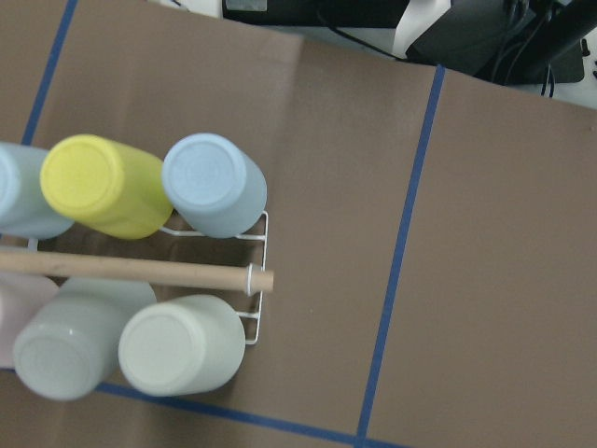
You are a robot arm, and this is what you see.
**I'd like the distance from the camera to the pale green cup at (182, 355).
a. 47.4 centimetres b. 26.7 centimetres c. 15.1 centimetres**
b. 26.7 centimetres

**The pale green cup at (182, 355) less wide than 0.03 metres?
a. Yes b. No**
b. No

